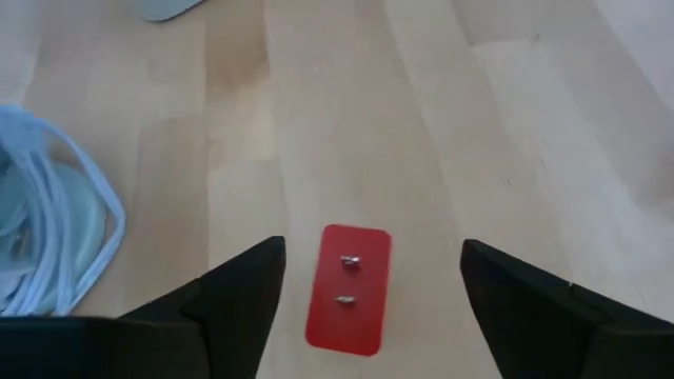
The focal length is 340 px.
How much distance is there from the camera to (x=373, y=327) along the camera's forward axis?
0.385 ft

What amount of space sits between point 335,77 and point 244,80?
65 millimetres

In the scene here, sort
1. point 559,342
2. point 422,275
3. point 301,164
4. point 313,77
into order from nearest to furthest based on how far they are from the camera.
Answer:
point 559,342
point 422,275
point 301,164
point 313,77

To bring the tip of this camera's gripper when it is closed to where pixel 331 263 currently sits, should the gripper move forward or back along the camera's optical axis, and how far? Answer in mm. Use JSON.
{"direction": "forward", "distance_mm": 18}

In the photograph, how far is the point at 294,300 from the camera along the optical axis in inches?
7.04

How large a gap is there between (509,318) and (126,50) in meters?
0.317

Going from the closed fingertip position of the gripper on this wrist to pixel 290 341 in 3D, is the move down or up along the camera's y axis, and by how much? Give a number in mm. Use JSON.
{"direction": "down", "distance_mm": 56}

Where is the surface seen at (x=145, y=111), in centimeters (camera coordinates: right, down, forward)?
(-13.8, -5.9, 24.1)

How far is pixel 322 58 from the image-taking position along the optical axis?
0.245 metres

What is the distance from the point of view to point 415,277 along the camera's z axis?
178mm

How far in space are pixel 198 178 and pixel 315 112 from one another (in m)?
0.086

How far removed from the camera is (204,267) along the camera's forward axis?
190 mm

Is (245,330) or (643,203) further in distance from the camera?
(643,203)

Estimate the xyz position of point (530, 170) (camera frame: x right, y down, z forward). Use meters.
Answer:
(0.109, -0.013, 0.195)

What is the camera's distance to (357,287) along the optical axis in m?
0.122

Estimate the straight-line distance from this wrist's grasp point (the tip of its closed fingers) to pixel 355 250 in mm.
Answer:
21

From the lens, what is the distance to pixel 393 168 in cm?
20.4

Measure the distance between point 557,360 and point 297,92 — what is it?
21.0 cm

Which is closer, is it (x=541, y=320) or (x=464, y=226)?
(x=541, y=320)

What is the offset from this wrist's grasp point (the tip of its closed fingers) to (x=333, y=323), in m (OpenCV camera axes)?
(-0.012, 0.027, 0.009)

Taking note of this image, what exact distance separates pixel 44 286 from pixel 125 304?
0.038 metres

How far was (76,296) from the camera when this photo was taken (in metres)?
0.185

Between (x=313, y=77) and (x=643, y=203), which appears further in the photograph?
(x=313, y=77)

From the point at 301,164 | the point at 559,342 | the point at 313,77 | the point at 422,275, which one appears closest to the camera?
the point at 559,342

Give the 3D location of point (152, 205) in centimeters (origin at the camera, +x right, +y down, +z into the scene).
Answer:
(-11.6, 0.8, 21.0)

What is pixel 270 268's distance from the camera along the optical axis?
9.0cm

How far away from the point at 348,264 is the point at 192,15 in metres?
0.261
